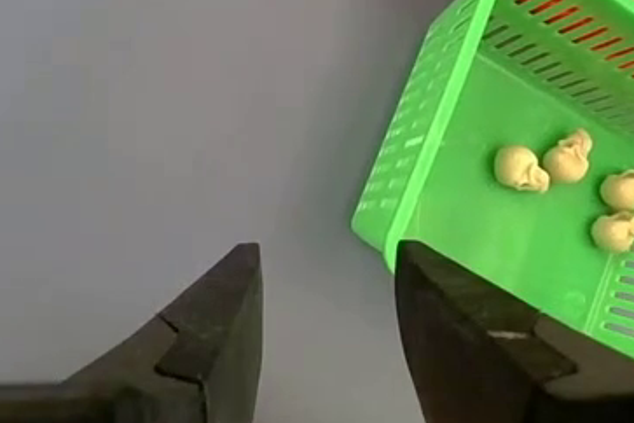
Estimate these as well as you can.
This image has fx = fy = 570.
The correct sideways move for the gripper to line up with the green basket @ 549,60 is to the right.
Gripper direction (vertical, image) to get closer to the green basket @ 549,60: up.
